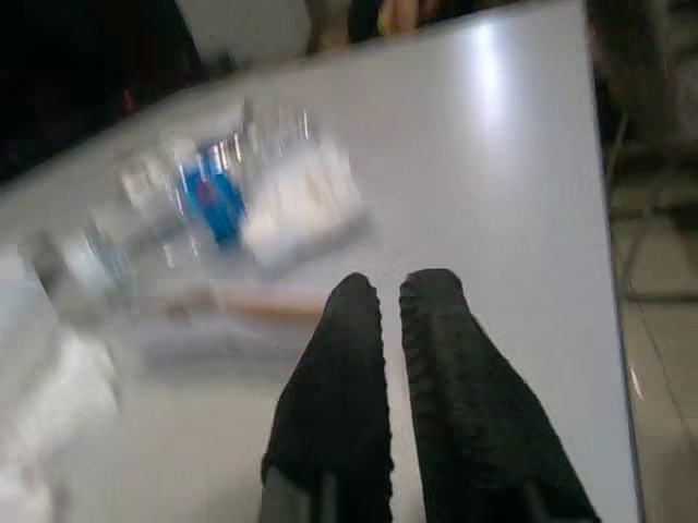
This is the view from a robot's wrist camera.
Q1. Give the depth of pixel (269, 221) relative to the camera. Round it. Reply in plain English.
A1. The scene depth at pixel (269, 221) is 23 centimeters.

Q2. distance camera pixel (233, 366)
Round it. Reply in plain English.
A2. From where the picture was taken, pixel (233, 366) is about 18 centimeters away.

Q3. Which object lies further away from the lens, pixel (288, 208) or pixel (259, 360)? Reply in plain English.
A3. Of pixel (288, 208) and pixel (259, 360), the one with the larger depth is pixel (288, 208).

Q4. Is pixel (224, 224) or pixel (229, 314) the nearer one? Reply in plain English.
A4. In this photo, of pixel (224, 224) and pixel (229, 314), the one closer to the camera is pixel (229, 314).

Q5. Quick check: how far is pixel (224, 349) from pixel (259, 360)? Round it. Reply in plain English.
A5. The real-world distance between pixel (224, 349) and pixel (259, 360) is approximately 2 centimeters.

